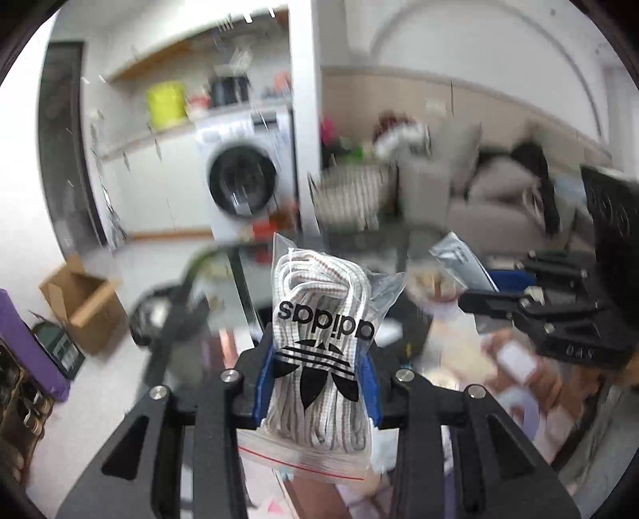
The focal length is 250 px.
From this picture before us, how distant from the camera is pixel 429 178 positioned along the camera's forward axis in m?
1.07

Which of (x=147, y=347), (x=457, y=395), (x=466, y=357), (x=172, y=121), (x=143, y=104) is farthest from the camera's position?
(x=143, y=104)

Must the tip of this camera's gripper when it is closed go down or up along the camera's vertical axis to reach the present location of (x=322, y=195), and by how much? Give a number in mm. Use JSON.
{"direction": "up", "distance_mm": 369}

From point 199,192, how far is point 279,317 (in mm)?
1717

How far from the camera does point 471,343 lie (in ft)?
0.99

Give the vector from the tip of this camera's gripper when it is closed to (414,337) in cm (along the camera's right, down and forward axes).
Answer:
(10.5, 4.4, 11.5)

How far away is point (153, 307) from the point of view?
54.8 cm

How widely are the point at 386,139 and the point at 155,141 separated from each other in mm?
1633

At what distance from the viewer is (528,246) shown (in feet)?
3.87

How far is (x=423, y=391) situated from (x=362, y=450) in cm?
5.5

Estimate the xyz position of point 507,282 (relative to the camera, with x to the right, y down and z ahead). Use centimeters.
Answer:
(15.1, 1.3, 15.3)

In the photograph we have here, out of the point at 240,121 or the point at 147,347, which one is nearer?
the point at 147,347

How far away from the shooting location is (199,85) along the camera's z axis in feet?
4.92

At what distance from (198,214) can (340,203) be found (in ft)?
3.58

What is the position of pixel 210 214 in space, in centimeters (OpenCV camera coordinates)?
(-71.7, -33.7, 150.3)

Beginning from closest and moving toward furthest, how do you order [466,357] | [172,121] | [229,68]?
[466,357]
[229,68]
[172,121]

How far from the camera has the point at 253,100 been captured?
4.208ft

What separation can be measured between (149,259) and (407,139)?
197.2cm

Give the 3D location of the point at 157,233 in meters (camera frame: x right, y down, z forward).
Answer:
(-1.365, -0.270, 1.746)

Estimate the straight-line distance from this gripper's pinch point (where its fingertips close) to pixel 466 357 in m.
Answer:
0.28

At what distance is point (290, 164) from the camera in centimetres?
132.2

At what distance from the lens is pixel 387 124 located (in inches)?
57.97

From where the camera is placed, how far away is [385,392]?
76mm

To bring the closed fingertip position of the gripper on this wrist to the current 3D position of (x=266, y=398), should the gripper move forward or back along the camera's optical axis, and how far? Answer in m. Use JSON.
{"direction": "back", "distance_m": 0.050}

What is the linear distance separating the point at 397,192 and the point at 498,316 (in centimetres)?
155.0

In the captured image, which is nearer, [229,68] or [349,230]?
[349,230]
